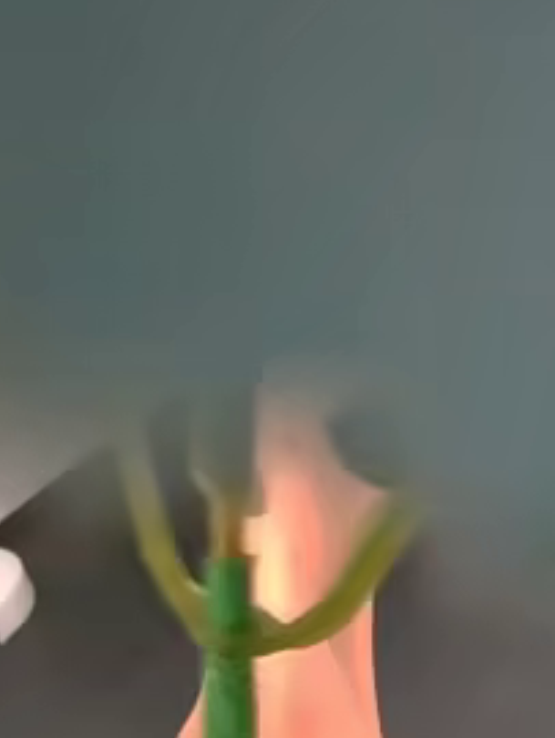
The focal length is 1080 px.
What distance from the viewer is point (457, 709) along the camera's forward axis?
167.8cm

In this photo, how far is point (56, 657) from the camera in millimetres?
2118

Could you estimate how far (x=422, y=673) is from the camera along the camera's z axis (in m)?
1.772

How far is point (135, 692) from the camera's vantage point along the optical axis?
6.352ft

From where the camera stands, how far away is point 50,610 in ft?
7.464

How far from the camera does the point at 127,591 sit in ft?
7.394

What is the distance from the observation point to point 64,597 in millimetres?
2317

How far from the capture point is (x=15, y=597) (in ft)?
7.537

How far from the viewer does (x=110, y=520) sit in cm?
256.1
